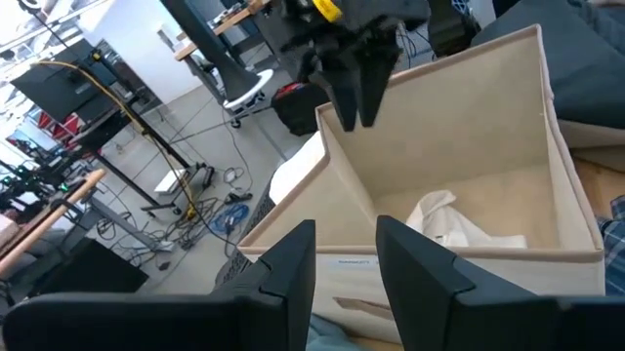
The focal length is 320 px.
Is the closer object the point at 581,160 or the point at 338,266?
the point at 338,266

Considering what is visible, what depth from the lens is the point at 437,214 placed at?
0.451 meters

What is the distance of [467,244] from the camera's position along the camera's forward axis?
1.316 ft

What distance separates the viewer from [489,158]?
465mm

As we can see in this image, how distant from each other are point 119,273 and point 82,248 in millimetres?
332

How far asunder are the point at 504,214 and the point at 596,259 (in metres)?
0.283

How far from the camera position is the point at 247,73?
2.016 metres

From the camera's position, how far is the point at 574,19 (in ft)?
1.491

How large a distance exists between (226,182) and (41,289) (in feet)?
4.809

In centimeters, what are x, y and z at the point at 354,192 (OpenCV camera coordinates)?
(5.6, 2.0, 44.1)

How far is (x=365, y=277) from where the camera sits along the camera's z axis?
275 mm

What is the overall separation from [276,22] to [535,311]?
302 millimetres

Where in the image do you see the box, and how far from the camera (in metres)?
(469, 167), 0.483 metres

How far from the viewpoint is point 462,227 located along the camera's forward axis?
1.393ft

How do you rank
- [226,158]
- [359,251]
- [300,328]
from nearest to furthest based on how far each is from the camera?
[300,328], [359,251], [226,158]

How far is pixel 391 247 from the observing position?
90 millimetres

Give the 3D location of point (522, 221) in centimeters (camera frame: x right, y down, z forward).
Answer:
(26.7, 5.6, 40.2)

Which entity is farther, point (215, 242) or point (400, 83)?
point (215, 242)
